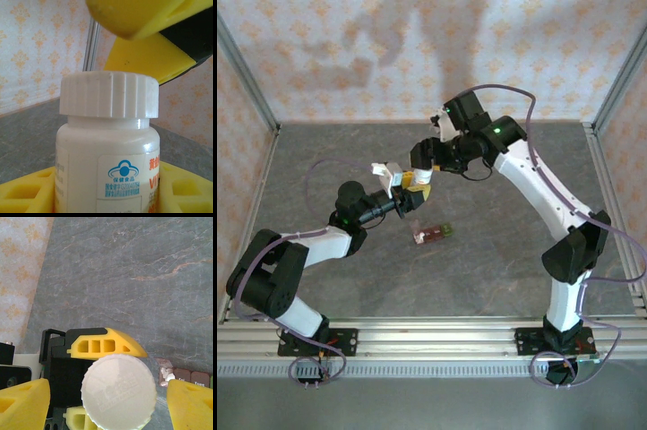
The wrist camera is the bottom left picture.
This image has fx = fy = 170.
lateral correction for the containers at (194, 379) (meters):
right by 0.15
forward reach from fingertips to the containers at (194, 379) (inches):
6
